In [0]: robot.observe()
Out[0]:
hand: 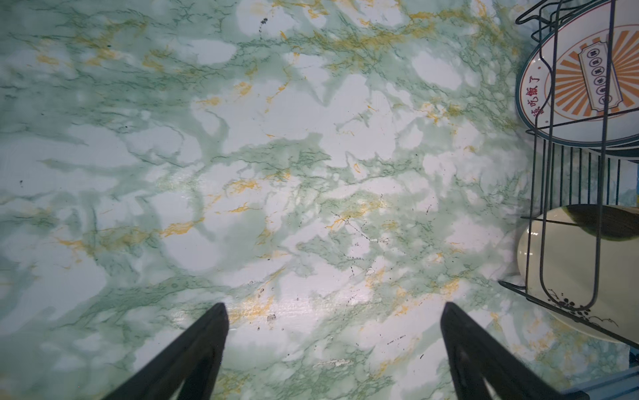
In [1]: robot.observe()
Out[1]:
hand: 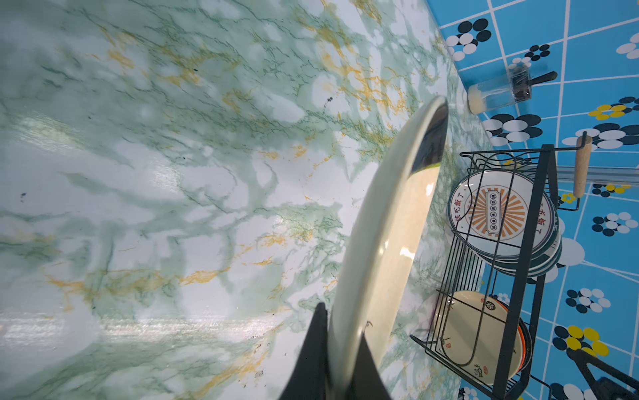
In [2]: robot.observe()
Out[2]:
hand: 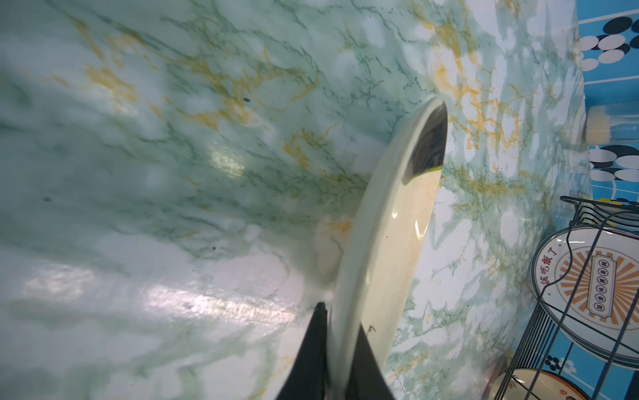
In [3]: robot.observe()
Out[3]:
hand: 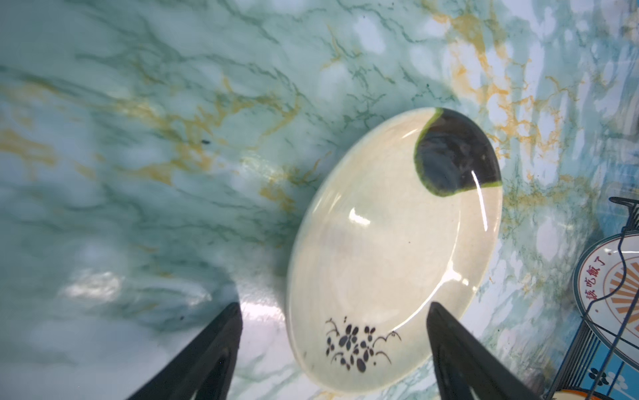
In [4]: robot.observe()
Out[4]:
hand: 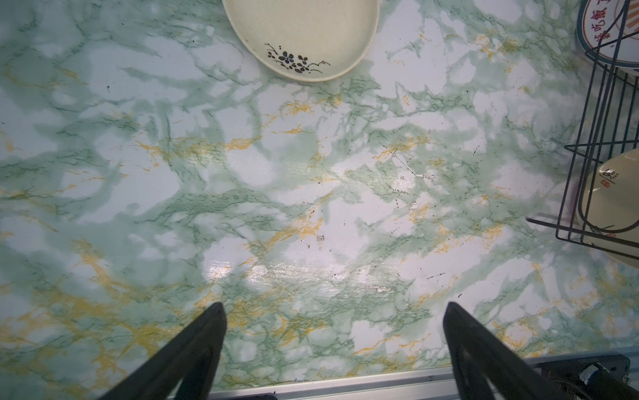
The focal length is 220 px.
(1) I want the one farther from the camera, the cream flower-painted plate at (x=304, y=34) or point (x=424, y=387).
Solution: That would be point (x=424, y=387).
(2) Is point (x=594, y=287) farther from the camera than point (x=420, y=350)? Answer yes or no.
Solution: yes
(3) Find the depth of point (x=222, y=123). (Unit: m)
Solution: Depth: 0.219 m.
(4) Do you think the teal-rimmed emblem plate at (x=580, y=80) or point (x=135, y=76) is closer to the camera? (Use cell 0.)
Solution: Point (x=135, y=76) sits closer.
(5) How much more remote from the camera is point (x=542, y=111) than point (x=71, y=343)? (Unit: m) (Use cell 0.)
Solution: Roughly 0.145 m farther from the camera.
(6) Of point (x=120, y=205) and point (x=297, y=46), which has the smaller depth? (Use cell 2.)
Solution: Pretty sure it's point (x=120, y=205).
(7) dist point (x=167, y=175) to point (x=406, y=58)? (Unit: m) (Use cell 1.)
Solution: 0.360 m or so.
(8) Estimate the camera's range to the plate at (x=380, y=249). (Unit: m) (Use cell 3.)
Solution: The depth is 0.130 m.
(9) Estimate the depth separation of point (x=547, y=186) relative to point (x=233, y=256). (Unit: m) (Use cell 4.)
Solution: Depth difference is 0.103 m.
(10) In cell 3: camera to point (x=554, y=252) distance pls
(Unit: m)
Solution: 0.286 m from the camera.
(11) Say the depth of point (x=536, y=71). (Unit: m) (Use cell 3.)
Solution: The camera is 0.172 m from point (x=536, y=71).
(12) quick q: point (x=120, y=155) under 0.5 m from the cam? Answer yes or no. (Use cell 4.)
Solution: yes
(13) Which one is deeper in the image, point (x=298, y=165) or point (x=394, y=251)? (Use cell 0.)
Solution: Point (x=394, y=251) sits farther back.
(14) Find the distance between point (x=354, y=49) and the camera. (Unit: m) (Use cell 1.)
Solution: Close to 0.284 m.
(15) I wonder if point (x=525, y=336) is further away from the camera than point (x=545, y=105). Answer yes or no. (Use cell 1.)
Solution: no
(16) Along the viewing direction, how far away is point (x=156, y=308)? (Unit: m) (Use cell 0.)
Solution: The camera is 0.206 m from point (x=156, y=308).
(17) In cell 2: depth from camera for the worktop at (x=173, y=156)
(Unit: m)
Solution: 0.090 m from the camera.
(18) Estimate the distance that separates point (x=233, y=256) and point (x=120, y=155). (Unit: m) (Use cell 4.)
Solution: It comes to 0.133 m.
